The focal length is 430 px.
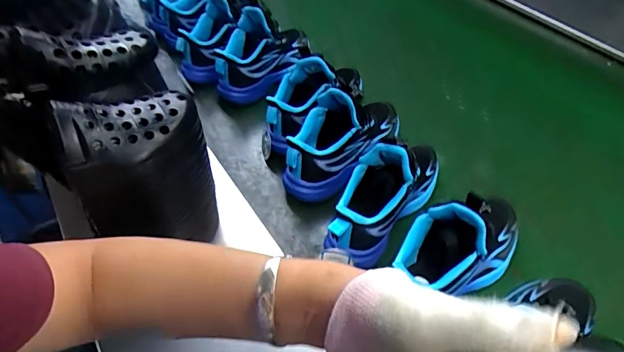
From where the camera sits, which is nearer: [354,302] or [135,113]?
[354,302]

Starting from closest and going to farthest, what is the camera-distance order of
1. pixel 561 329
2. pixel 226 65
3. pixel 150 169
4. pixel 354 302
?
pixel 561 329 < pixel 354 302 < pixel 150 169 < pixel 226 65

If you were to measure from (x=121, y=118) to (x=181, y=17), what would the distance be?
1.718 ft

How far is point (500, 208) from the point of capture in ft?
1.81

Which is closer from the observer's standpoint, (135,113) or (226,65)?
(135,113)

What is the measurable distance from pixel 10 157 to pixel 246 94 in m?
1.06

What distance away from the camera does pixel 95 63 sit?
17.50 inches

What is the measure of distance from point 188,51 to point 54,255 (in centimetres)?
58.8

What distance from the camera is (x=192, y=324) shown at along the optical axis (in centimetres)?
28.7

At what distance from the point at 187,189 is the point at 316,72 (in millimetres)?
306

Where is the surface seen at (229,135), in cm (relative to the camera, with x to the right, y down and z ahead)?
(-14.6, -7.1, 75.4)

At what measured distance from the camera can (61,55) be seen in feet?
1.40

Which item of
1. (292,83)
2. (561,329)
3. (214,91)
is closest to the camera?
(561,329)

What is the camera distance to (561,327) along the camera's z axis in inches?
6.49

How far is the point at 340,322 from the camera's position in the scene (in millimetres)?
229

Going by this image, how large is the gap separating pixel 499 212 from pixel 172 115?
1.362ft

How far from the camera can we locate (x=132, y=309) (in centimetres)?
28.8

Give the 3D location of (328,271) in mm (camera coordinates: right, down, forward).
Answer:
(10, 56, 251)

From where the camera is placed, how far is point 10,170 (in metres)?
1.42

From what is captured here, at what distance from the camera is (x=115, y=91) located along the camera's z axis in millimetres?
470

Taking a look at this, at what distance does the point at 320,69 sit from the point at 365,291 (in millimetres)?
496

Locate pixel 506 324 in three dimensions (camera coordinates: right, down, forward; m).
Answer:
(0.079, 0.060, 0.175)
